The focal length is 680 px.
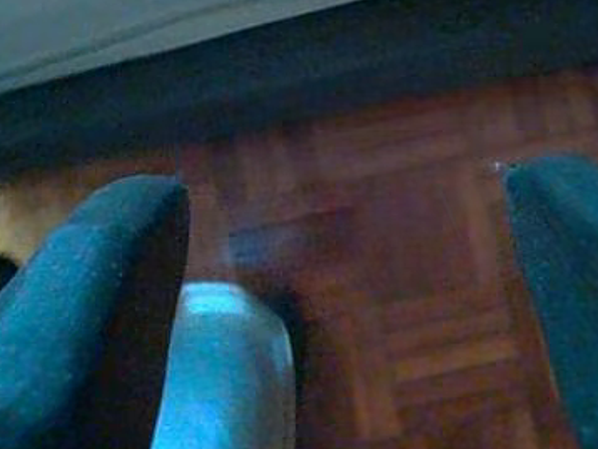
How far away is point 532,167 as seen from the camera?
94 millimetres

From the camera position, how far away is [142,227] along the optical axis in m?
0.081

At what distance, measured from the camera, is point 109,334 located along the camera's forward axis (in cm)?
6.7

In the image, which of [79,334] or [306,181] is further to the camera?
[306,181]

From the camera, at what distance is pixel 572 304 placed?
81mm

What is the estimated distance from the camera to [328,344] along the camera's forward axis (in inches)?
26.95

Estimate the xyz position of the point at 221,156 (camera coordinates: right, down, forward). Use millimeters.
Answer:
(-77, -69, 671)

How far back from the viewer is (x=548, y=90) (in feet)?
2.099

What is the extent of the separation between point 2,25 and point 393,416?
1.712 ft

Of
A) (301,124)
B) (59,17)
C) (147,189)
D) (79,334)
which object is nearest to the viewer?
(79,334)

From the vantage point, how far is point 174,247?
0.094 meters

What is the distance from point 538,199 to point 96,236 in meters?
0.057

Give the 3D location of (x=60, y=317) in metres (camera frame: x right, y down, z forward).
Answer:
(-0.022, 0.009, 0.065)

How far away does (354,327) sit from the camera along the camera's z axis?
2.233 feet

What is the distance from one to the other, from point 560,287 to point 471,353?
2.039 feet

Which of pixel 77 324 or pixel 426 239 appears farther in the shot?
pixel 426 239

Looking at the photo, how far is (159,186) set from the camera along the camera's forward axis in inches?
3.67

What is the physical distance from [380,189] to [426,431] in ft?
0.807

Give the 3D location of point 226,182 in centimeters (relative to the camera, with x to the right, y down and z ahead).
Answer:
(-7.2, -4.3, 66.9)

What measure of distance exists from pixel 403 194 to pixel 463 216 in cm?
6.4

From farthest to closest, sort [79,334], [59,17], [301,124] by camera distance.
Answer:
[301,124], [59,17], [79,334]

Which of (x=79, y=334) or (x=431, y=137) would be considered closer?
(x=79, y=334)
